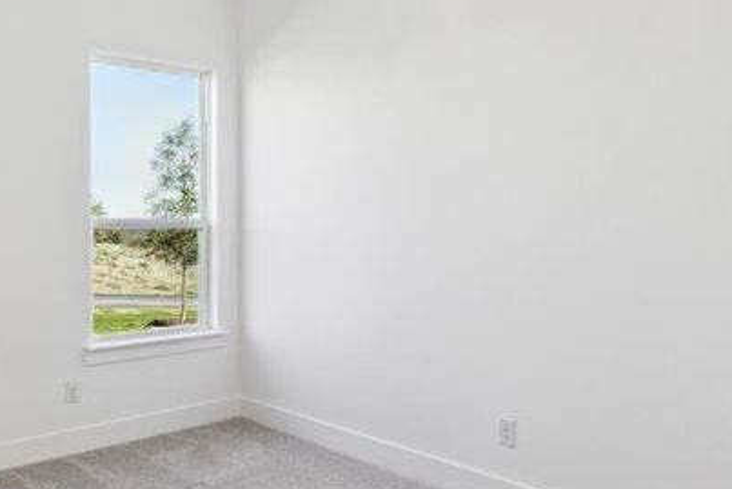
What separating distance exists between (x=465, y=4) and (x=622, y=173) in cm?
110

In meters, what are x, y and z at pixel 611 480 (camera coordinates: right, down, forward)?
(0.95, 0.92, 2.89)

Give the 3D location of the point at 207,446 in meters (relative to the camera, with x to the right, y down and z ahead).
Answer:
(-0.90, 1.12, 3.96)

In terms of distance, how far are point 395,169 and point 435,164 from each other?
0.86 ft

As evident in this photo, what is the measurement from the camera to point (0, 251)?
11.6 ft

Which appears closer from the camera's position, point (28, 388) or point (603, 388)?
point (603, 388)

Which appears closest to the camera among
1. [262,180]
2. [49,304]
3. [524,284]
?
[524,284]

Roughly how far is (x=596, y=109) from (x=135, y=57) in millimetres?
2594

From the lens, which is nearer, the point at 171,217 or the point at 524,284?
the point at 524,284

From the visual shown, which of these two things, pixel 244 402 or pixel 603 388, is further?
pixel 244 402

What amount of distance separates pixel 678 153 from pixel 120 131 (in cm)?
297

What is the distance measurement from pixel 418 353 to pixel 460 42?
4.95ft

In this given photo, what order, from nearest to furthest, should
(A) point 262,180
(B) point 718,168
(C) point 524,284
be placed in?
(B) point 718,168
(C) point 524,284
(A) point 262,180

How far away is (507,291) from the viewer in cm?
320

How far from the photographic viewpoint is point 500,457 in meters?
3.24

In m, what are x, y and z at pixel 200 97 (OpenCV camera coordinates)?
(-1.08, -0.96, 4.51)

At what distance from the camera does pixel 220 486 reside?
3387 millimetres

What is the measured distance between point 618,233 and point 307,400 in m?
2.08

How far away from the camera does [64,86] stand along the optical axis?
373 centimetres

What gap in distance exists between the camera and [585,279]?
116 inches

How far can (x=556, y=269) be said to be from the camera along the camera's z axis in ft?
9.95

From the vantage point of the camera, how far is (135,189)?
4.17 meters

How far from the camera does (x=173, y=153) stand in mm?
4368
